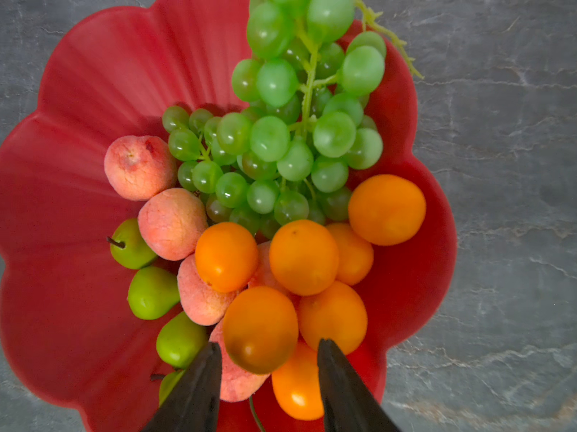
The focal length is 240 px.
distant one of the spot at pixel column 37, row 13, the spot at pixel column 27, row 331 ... The spot at pixel column 37, row 13.
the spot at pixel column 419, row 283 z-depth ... 12.1 centimeters.
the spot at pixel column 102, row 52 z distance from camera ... 13.9 centimeters.
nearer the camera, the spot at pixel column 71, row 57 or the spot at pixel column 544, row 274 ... The spot at pixel column 71, row 57.
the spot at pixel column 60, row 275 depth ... 14.3 centimeters.
